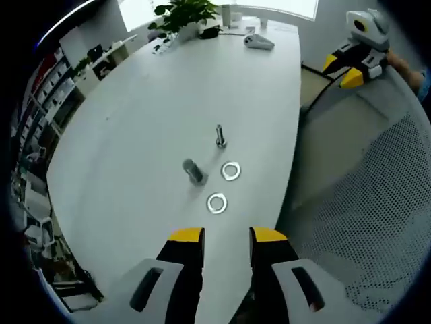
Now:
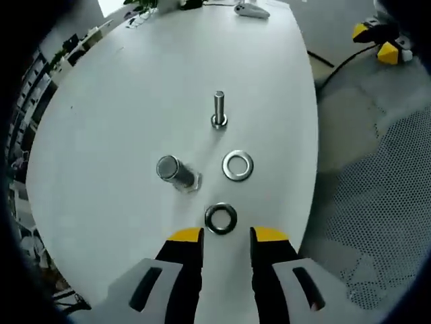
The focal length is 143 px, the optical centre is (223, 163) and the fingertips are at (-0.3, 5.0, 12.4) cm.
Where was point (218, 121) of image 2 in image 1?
[220, 142]
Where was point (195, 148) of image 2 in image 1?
[205, 159]
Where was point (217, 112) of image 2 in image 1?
[219, 137]
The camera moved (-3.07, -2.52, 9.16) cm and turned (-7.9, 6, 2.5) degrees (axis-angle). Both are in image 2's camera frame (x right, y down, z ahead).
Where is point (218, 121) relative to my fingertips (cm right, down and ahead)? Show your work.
Match in image 1: (220, 142)
Lens distortion: small
With the camera's turn undone = (220, 142) rotated by (7.9, -6, -2.5) degrees = (203, 122)
Shift in x = 203 - 218 = -15 px
Pixels from centre = 203 - 223 = -20 px
Depth = (focal length * move right - pixels from centre * move ahead) / shift = (143 * (-3.07) - (-20) * 9.16) / (-15) = (-439.01 - (-183.2)) / (-15) = -255.81 / (-15) = 17.1 cm
Right of the camera: about -0.7 cm
Down from the camera: about -5.2 cm
Offset = (right, down, depth) - fingertips = (-0.7, -5.2, 17.1) - (-0.3, 5.0, 12.4) = (-0.4, -10.2, 4.7) cm
If I closed now, would that point be between the fingertips? no
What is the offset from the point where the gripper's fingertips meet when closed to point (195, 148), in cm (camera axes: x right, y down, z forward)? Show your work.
Match in image 1: (205, 159)
Lens distortion: small
With the camera's turn undone = (205, 159) rotated by (7.9, -6, -2.5) degrees = (189, 140)
Shift in y = 140 - 148 = -8 px, too small to triangulate
Depth: about 17.4 cm
Right of the camera = (x - centre x) * depth / focal length = (195 - 223) * 17.4 / 143 = -3.4 cm
Down from the camera = (y - centre y) * depth / focal length = (148 - 163) * 17.4 / 143 = -1.8 cm
Offset = (right, down, depth) - fingertips = (-3.4, -1.8, 17.4) - (-0.3, 5.0, 12.4) = (-3.1, -6.8, 5.0) cm
If I closed now, would that point be between the fingertips? no
